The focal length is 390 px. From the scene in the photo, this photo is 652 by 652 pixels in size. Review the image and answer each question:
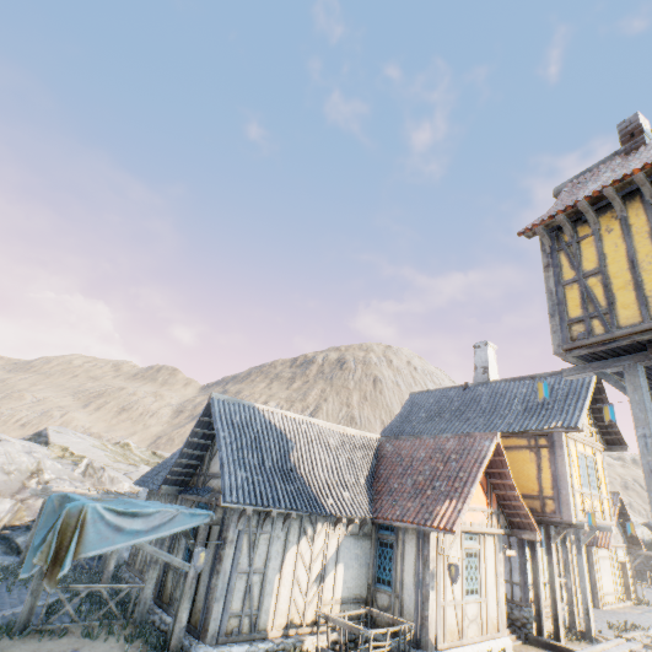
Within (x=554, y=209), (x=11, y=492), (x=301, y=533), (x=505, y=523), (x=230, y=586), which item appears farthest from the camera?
(x=11, y=492)

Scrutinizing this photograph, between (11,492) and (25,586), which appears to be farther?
(11,492)

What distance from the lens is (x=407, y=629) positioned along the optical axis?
10.3m

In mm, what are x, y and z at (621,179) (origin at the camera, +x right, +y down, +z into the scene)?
(5702, -2804, 7116)

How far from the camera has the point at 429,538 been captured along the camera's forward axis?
38.0ft

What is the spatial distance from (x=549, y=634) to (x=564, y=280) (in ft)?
44.8

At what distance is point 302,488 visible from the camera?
12087mm

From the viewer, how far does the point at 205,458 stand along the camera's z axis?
45.3 ft

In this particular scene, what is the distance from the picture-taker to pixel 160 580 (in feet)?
41.2

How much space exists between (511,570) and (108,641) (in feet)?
43.6

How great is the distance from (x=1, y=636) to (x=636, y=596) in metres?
31.3

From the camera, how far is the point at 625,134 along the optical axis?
9259mm

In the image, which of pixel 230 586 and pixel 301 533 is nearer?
pixel 230 586

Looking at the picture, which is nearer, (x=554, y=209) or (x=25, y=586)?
(x=554, y=209)

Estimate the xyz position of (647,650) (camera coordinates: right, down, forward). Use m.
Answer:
(12.09, 12.14, 14.33)

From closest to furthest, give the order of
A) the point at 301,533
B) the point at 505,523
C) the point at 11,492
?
the point at 301,533
the point at 505,523
the point at 11,492

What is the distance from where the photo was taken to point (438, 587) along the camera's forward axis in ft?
36.9

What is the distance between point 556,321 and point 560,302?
1.29 feet

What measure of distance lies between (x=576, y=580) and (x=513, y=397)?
32.6 ft

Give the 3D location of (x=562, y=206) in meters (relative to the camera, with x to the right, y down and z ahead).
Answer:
(5.23, -2.62, 8.24)

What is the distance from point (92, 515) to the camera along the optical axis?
30.1ft

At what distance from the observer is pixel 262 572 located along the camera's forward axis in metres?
10.7

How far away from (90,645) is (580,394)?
1734 centimetres
